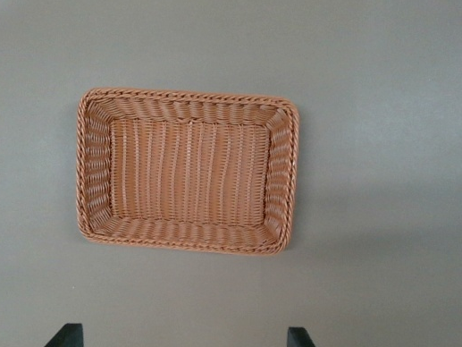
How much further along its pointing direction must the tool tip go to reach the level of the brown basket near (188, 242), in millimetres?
401 millimetres
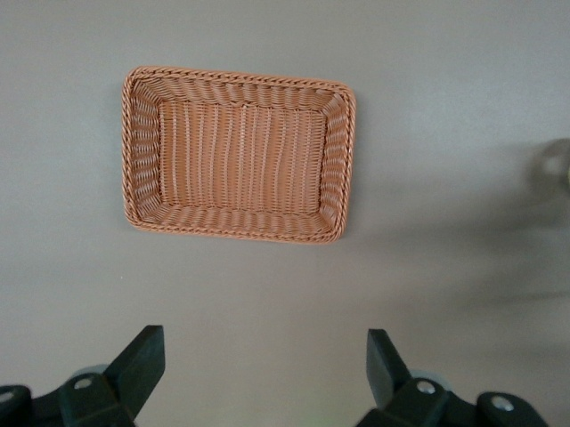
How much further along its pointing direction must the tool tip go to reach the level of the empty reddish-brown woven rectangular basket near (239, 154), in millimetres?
423 millimetres
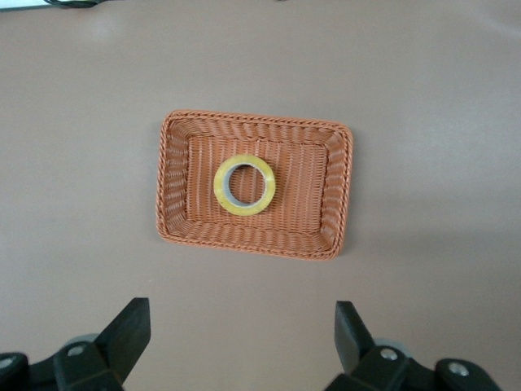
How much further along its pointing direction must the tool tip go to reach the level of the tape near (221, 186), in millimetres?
436 millimetres
